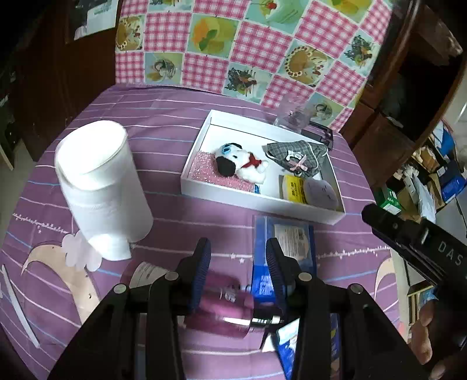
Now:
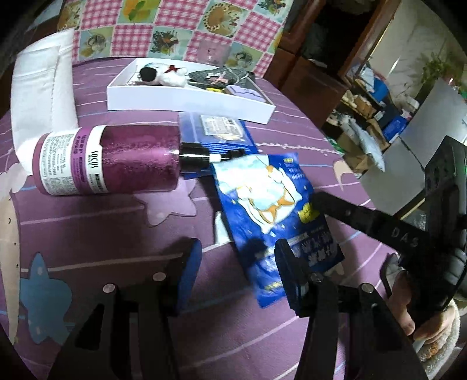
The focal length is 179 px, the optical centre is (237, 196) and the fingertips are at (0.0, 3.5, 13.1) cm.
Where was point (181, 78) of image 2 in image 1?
[260, 176]
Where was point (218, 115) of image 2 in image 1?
[291, 222]
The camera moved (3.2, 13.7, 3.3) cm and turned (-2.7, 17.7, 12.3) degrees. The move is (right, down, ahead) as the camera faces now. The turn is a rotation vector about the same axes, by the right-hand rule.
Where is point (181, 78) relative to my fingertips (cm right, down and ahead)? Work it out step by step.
Match in image 1: (260, 176)
Lens distortion: too large to triangulate
Estimated depth ~ 21.5 cm
Right of the camera ~ -8.4 cm
Down from the camera ~ -17.4 cm
From the fingertips = (right, down, depth) - fingertips = (-8.4, -17.4, 21.5) - (0.0, 3.5, 13.1) = (-8.4, -20.9, 8.4) cm
Between the fingers? no
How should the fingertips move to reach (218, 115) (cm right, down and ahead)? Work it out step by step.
Match in image 1: (291, 222)
Lens distortion: small
Corrected for the turn = (291, 222) rotated by (2.7, -17.7, -12.3) degrees = (238, 207)
Parallax in y = 207 - 115 = 92 px
Pixels from centre = 207 - 196 = 11 px
Depth = (focal length * move down - pixels from centre * move ahead) / parallax = (179 * 13.7 - 11 * 3.3) / 92 = (2452.3 - 36.3) / 92 = 2416 / 92 = 26.3 cm
Right of the camera ~ -3.0 cm
Down from the camera ~ -12.7 cm
From the fingertips = (right, down, depth) - fingertips = (-3.0, -12.7, 26.3) - (0.0, 3.5, 13.1) = (-3.0, -16.2, 13.2) cm
Between the fingers? no
